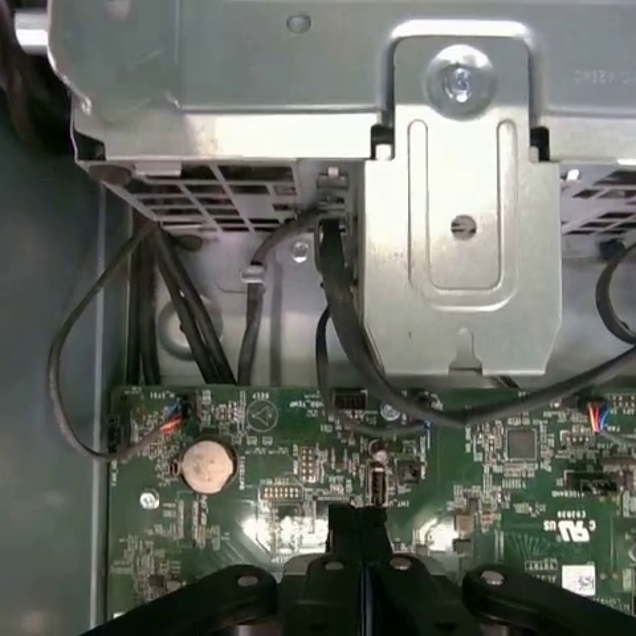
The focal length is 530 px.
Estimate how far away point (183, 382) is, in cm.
22.4
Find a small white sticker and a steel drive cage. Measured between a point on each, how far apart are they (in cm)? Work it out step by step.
Small white sticker: pixel (579, 578), depth ≈ 20.4 cm
Steel drive cage: pixel (461, 199), depth ≈ 12.8 cm
Difference across the image ≈ 14.6 cm
Depth difference = 20.4 - 12.8 = 7.6 cm
Straight-line distance = √(difference across the image² + depth difference²) = √(14.6² + 7.6²) = 16.5 cm
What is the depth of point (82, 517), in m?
0.191
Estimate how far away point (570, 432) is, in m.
0.207
